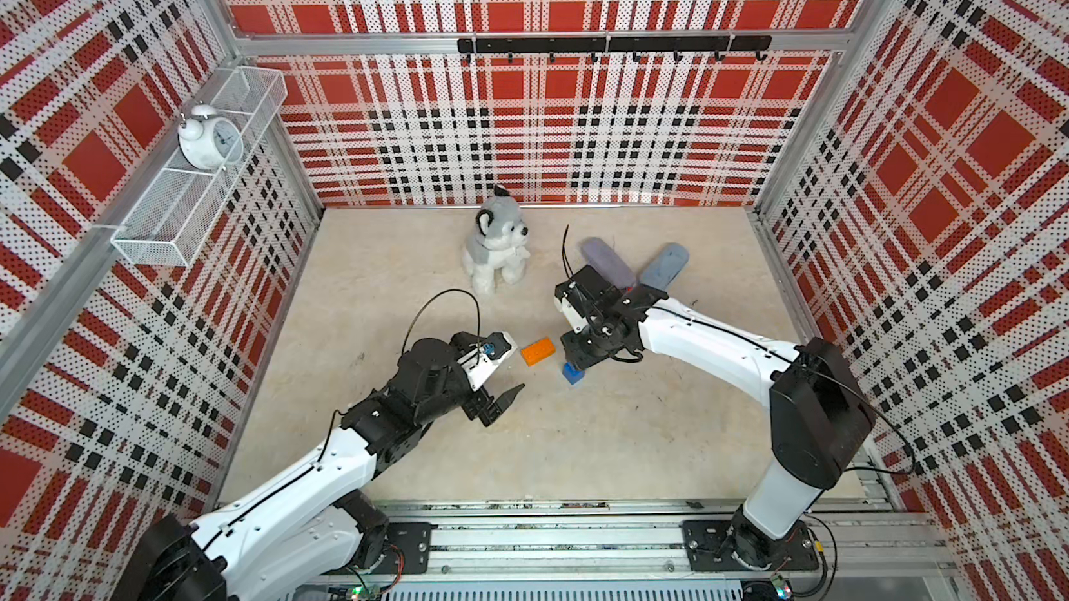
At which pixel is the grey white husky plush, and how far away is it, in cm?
(496, 252), 100.3 cm
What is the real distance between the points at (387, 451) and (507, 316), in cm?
50.4
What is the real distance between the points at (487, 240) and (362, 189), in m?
0.47
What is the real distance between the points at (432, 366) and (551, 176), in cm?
75.6
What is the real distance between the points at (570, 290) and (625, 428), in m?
0.34
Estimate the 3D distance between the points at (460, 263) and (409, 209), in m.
0.27
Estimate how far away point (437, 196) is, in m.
1.28
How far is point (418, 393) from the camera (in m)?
0.61
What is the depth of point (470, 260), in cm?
106.2
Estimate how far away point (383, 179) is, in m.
1.22
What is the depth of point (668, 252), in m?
1.11
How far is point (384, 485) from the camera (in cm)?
82.0
